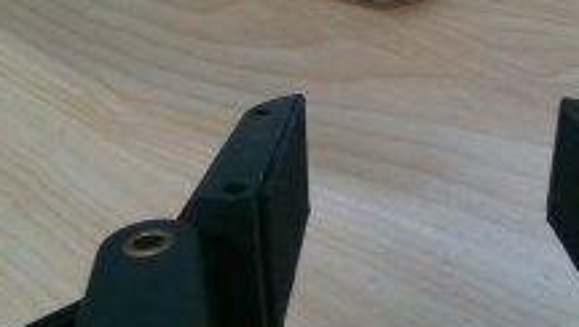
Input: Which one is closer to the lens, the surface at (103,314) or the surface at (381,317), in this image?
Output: the surface at (103,314)
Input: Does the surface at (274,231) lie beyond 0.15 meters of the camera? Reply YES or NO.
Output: NO
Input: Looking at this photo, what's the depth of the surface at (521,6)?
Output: 0.234 meters
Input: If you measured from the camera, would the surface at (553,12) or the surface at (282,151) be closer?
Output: the surface at (282,151)
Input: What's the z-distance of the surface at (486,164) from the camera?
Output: 0.203 meters
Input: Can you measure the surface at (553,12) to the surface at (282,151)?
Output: 0.191 meters
